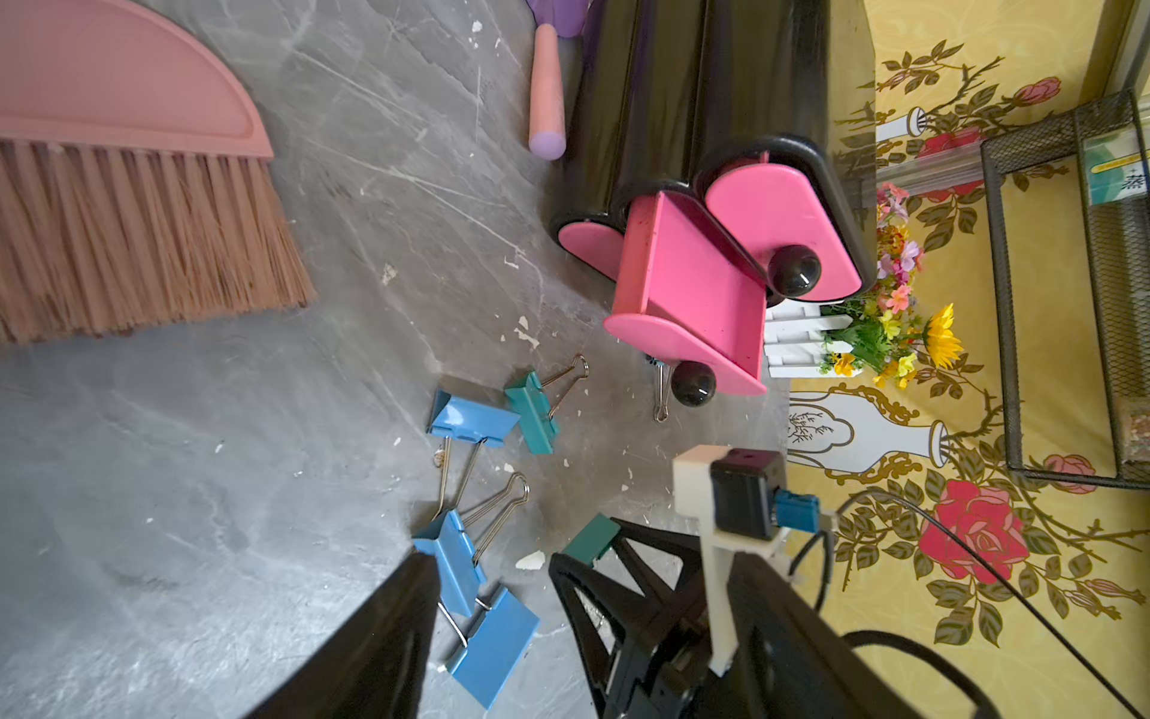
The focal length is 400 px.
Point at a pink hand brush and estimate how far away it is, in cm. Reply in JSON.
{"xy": [545, 143], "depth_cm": 27.0}
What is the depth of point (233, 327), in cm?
17.3
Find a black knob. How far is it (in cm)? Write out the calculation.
Pixel: (692, 378)
Edge pixels: (671, 383), (716, 383)
Span in the image = 716 - 671 = 45 px
Physical span ≈ 3.0 cm
Depth = focal length · physical span / span in the image = 400 · 3.0 / 45 = 26.7 cm
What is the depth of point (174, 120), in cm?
15.7
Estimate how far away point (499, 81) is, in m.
0.281
